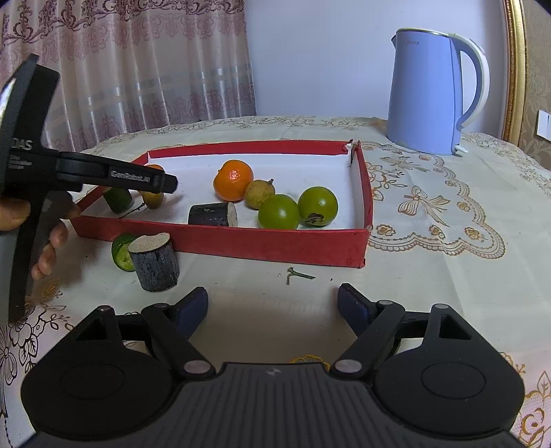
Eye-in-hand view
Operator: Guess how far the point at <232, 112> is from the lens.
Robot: about 129.2 cm
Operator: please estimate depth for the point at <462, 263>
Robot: about 17.1 cm
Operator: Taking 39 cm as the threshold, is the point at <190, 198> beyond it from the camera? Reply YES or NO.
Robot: NO
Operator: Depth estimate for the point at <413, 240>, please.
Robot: about 20.1 cm
